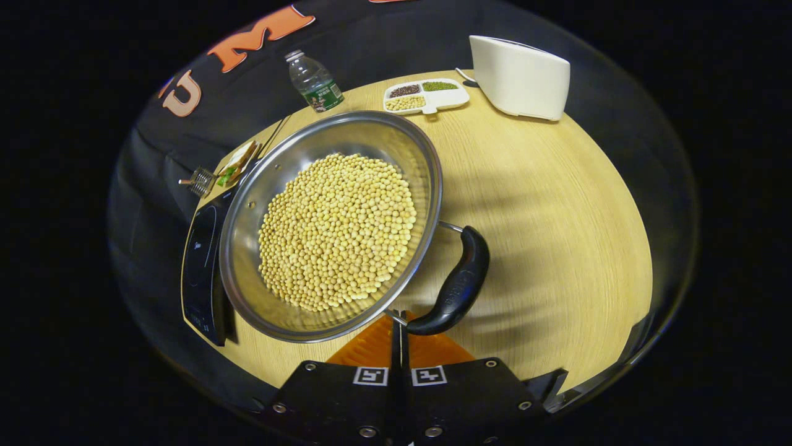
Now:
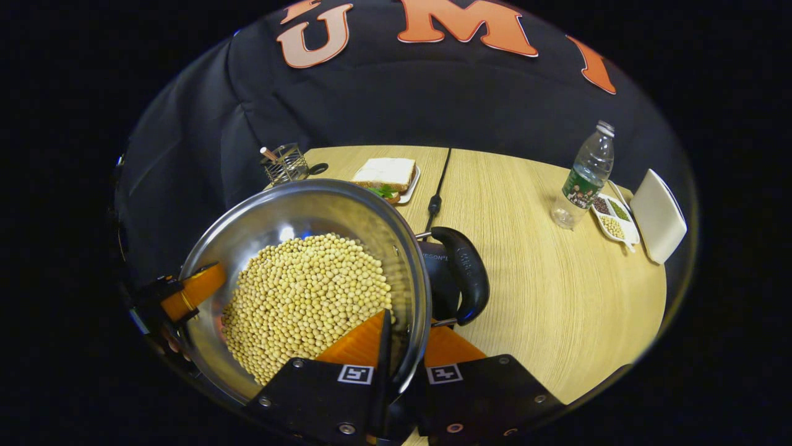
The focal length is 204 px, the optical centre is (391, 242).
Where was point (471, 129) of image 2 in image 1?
hidden
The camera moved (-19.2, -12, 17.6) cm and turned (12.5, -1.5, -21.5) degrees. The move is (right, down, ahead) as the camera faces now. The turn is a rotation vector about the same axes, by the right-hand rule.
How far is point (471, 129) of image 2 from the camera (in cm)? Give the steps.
Match in image 1: hidden, so can't triangulate
Depth by eye: about 40.3 cm
